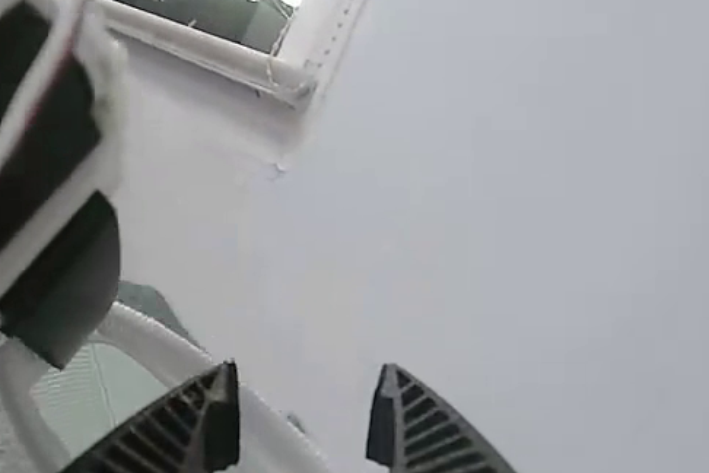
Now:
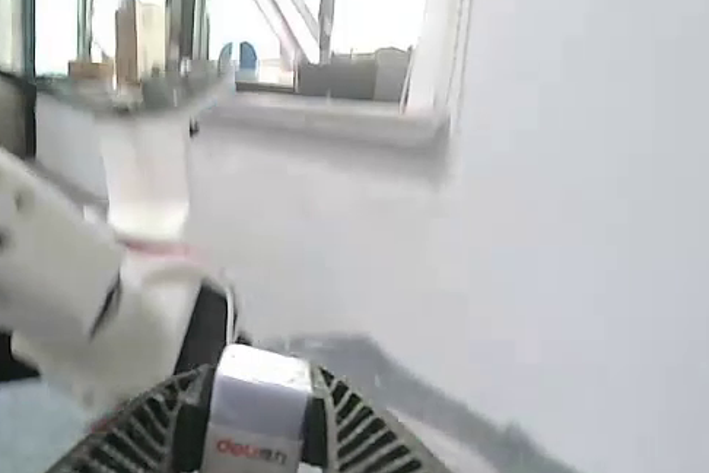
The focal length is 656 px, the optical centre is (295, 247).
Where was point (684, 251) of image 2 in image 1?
[511, 286]
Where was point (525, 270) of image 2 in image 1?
[347, 265]
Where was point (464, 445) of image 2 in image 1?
hidden
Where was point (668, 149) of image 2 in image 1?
[527, 179]
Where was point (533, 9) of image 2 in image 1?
out of view
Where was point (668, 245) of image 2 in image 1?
[497, 276]
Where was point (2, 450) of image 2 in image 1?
out of view
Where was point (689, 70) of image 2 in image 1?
[572, 105]
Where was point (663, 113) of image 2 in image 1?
[533, 141]
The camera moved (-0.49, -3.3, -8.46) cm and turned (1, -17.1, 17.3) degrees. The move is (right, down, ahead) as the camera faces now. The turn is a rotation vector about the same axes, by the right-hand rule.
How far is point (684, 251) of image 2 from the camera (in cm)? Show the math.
Same point in image 1: (511, 286)
Lens distortion: small
Without the rotation = (511, 286) rotated by (-1, 17.1, -17.3) degrees = (761, 195)
Shift in x = 761 - 684 = 77 px
Pixels from centre = 761 - 295 = 466 px
Depth = (focal length * move right - pixels from centre * move ahead) / shift = (656 * (-0.49) - 466 * (-8.46)) / 77 = (-321.44 - (-3942.36)) / 77 = 3620.92 / 77 = 47.0 cm
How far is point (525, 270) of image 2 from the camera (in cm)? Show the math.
Same point in image 1: (347, 265)
Lens distortion: small
Without the rotation = (347, 265) rotated by (-1, 17.1, -17.3) degrees = (557, 230)
Shift in y = 230 - 270 = -40 px
Pixels from centre = 230 - 247 = -17 px
Depth = (focal length * move down - pixels from centre * move ahead) / shift = (656 * (-3.3) - (-17) * (-8.46)) / (-40) = (-2164.8 - 143.82) / (-40) = -2308.62 / (-40) = 57.7 cm
